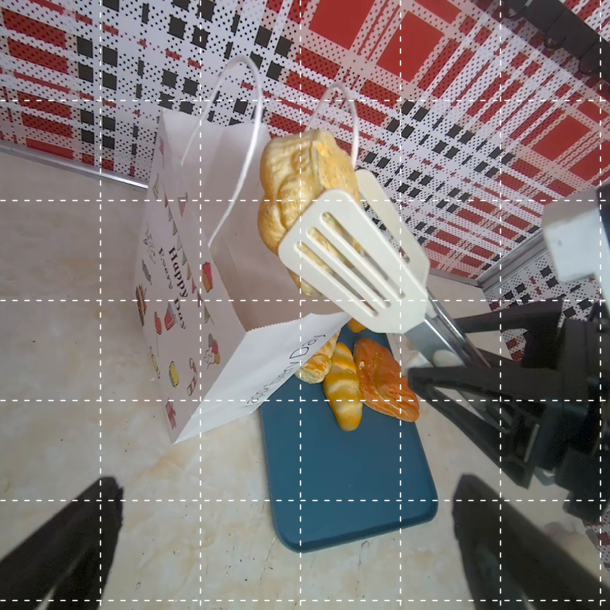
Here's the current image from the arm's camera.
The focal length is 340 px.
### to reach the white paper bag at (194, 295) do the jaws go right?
No

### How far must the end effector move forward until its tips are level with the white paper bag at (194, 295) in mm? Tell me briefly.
194 millimeters from the fingertips.

